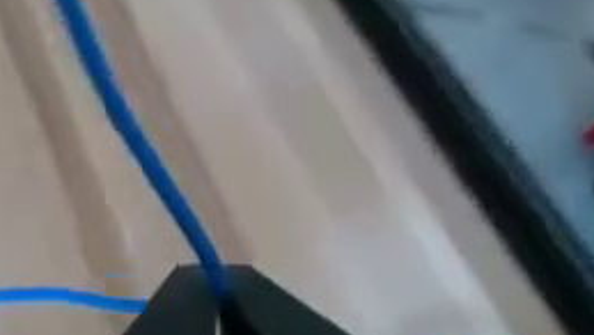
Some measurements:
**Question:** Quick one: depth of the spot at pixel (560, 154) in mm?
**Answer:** 2598mm.

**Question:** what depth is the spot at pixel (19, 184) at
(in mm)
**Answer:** About 197mm from the camera.

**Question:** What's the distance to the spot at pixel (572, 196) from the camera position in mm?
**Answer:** 2472mm from the camera.

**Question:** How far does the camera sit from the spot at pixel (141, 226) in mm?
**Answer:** The camera is 217mm from the spot at pixel (141, 226).

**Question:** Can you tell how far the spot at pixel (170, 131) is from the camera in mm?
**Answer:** 253mm or so.

